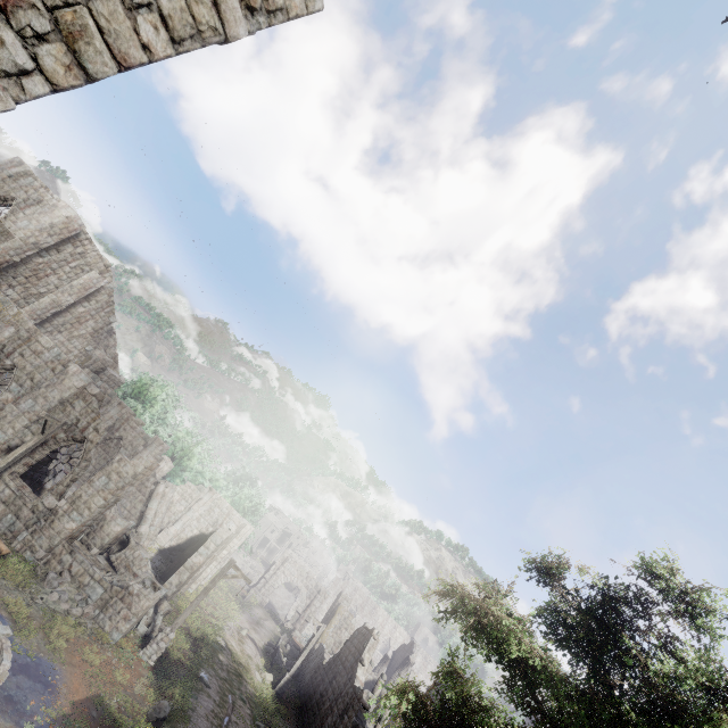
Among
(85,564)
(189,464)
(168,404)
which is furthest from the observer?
(168,404)

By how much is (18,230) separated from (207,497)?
24897 mm

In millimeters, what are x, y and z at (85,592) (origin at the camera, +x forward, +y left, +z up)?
(15273, 11670, -9570)

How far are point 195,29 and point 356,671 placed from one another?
93.6 ft

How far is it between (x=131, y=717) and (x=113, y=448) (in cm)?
2318

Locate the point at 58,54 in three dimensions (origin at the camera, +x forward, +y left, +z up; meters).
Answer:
(3.32, 2.78, 2.83)

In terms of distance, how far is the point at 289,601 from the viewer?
182 ft

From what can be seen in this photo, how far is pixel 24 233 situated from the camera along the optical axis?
21.0 m

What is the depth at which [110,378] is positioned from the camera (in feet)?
118

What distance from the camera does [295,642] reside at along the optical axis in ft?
133

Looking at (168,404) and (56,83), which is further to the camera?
(168,404)

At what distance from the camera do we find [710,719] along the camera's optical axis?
7.50m

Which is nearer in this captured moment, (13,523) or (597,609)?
(597,609)

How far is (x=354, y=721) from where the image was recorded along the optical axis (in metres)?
17.8

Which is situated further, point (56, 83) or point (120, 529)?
point (120, 529)

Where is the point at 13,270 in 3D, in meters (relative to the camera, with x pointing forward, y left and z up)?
(22.09, 21.30, 5.70)

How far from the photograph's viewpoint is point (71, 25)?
3281mm

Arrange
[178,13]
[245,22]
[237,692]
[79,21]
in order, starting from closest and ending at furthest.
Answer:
[79,21] < [178,13] < [245,22] < [237,692]

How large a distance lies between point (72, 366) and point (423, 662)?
79.4m

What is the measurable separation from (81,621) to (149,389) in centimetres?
3597

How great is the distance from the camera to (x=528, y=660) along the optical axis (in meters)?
9.53

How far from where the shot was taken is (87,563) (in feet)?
51.5

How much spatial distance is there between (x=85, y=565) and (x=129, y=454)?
54.8ft
